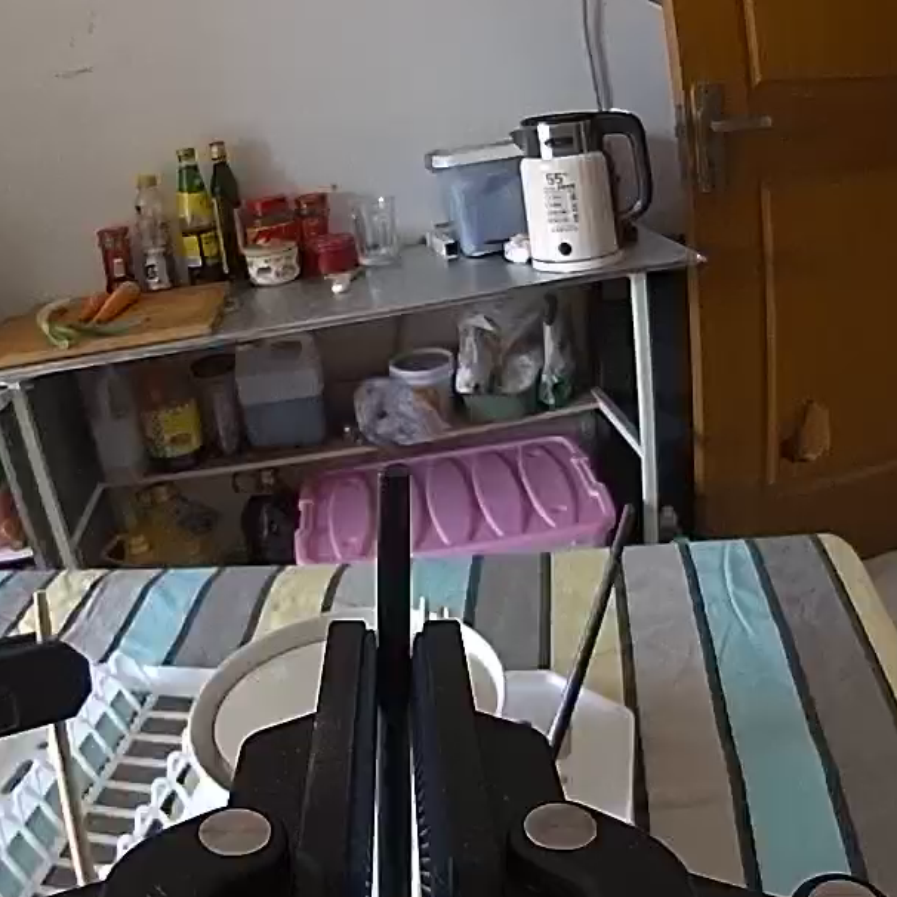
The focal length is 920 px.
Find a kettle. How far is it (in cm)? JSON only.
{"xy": [575, 205], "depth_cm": 133.9}
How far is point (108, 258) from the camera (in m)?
1.71
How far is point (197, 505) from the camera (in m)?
1.83
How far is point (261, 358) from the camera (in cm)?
170.5
